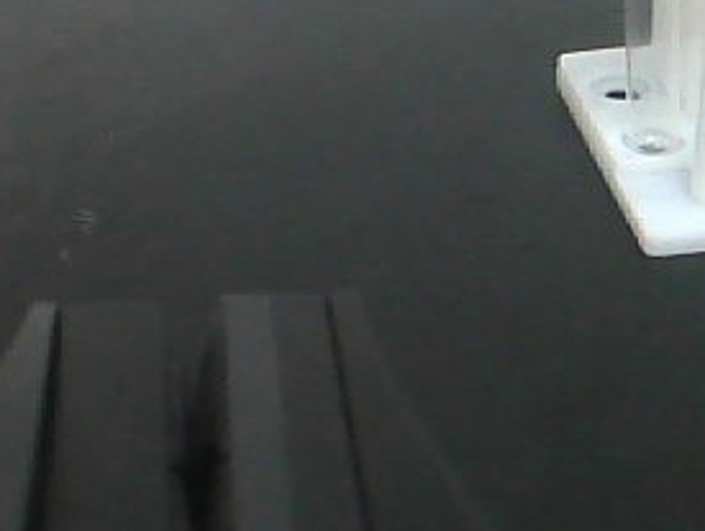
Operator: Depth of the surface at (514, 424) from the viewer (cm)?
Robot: The surface at (514, 424) sits about 32.4 centimeters away.
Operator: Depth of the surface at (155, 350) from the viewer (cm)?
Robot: The surface at (155, 350) sits about 10.6 centimeters away.
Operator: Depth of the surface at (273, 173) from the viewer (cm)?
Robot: The surface at (273, 173) sits about 41.7 centimeters away.
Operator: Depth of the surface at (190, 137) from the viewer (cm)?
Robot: The surface at (190, 137) sits about 43.9 centimeters away.
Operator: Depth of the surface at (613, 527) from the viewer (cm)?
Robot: The surface at (613, 527) sits about 30.0 centimeters away.
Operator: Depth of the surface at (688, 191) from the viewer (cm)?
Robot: The surface at (688, 191) sits about 38.6 centimeters away.
